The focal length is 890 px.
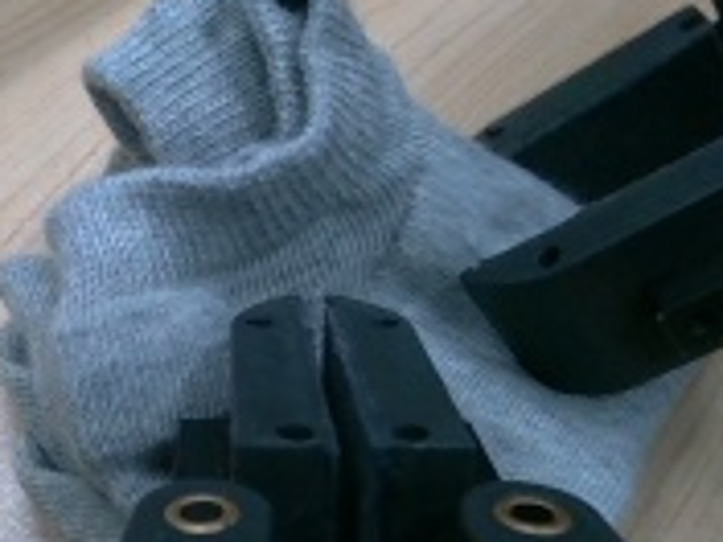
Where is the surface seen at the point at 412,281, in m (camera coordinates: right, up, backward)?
(0.005, -0.001, -0.103)

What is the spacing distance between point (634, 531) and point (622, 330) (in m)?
0.037

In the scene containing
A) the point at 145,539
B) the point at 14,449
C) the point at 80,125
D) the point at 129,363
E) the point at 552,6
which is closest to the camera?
the point at 145,539

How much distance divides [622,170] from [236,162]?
5.0 centimetres

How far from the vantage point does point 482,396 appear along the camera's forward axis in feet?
0.327

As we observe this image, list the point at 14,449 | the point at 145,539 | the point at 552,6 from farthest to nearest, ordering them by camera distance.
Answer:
the point at 552,6 → the point at 14,449 → the point at 145,539

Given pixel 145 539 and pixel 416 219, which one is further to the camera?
pixel 416 219

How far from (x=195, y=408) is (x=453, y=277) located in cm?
3.4

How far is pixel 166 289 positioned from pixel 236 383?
0.019 m

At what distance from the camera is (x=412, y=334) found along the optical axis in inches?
3.40

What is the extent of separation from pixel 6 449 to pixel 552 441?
0.224 ft

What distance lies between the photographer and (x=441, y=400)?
76 millimetres

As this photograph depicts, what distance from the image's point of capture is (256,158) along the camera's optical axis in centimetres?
9.1

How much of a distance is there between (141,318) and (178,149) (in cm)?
1.9

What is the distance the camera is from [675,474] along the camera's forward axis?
12.8cm

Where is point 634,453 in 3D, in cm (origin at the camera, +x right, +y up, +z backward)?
(3.1, -2.1, -10.7)

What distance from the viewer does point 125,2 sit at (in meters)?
0.174

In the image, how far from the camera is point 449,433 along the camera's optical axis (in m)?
0.071

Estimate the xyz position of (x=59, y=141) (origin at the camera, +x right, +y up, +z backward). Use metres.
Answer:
(-0.052, 0.022, -0.147)

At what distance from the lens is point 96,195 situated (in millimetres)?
88

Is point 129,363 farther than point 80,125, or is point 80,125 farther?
point 80,125

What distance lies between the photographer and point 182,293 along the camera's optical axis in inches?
3.60

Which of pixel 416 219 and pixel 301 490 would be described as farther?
pixel 416 219
